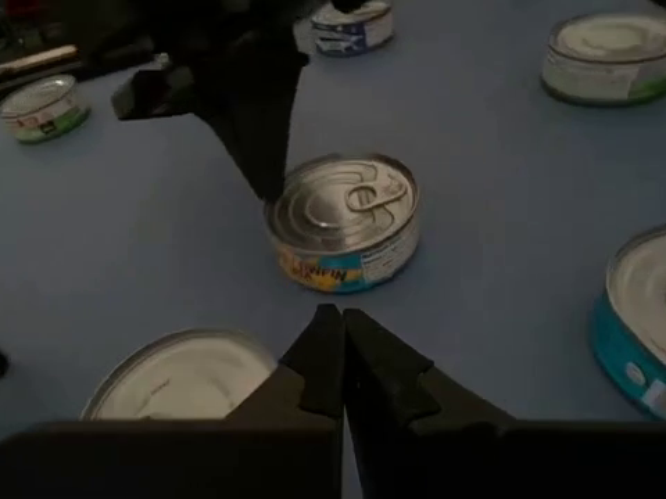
(1) Compute the depth of the spot at (x=459, y=286) in camera coordinates. Tell me briefly.
Solution: Approximately 23.2 centimeters.
(2) I'd like to know the distance between the spot at (x=258, y=108) and the spot at (x=7, y=431). Tell me briefly.
Solution: Best guess: 21.0 centimeters.
(3) Quick one: depth of the spot at (x=258, y=108)? Tell me briefly.
Solution: The depth is 24.3 centimeters.
(4) please estimate depth for the spot at (x=7, y=431)
Tell me briefly.
Solution: About 21.3 centimeters from the camera.
(5) Compared with the spot at (x=322, y=338), is the spot at (x=158, y=222) farther from the camera? (Y/N)
Solution: Y
